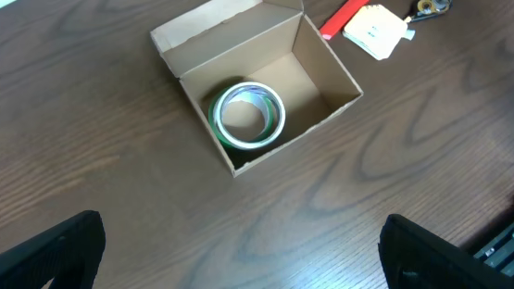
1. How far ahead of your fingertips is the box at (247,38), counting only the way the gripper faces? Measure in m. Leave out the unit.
0.342
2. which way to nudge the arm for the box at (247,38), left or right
right
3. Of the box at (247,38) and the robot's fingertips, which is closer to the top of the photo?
the box at (247,38)
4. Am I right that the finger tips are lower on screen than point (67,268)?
no
